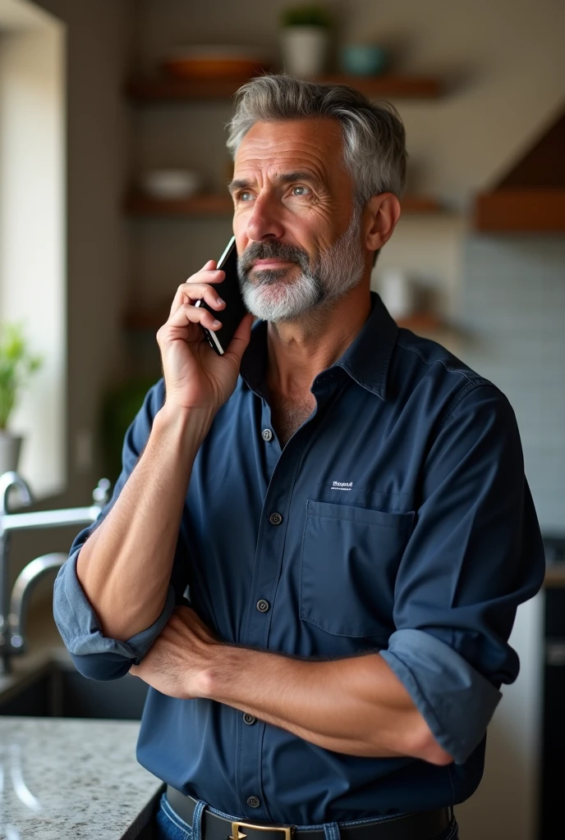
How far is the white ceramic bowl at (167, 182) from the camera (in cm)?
381.8
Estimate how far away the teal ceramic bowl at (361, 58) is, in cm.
369.7
